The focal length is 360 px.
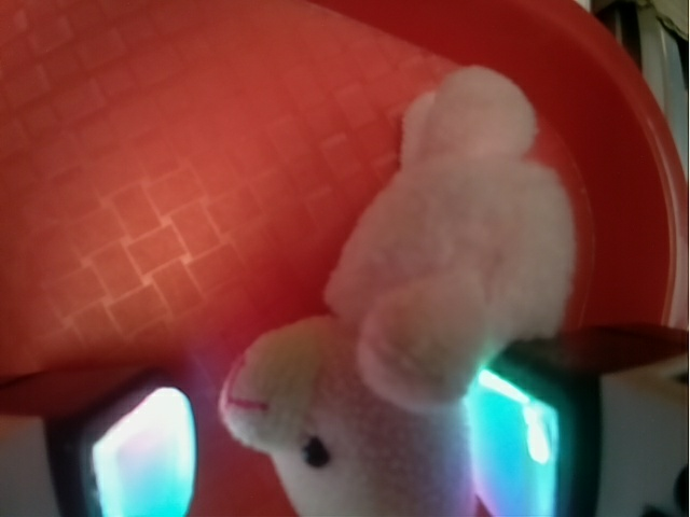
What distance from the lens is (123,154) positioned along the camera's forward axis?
7.2 centimetres

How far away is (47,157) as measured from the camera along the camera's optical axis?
69 millimetres

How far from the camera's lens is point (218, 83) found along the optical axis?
0.249ft

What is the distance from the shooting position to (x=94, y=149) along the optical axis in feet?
0.232

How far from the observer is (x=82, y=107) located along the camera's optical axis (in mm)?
70

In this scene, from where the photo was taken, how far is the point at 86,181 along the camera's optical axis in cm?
7.1

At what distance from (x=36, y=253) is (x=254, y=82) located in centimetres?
5.9

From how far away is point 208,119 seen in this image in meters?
0.076

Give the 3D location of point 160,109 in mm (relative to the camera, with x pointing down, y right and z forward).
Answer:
(-33, -36, 73)

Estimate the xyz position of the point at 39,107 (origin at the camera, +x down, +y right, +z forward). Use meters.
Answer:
(-0.033, -0.060, 0.068)

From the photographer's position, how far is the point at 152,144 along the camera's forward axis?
0.073 metres

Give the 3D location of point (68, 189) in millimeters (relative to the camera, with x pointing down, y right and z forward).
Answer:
(-15, -53, 70)

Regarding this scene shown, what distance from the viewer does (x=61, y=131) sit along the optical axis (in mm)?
69
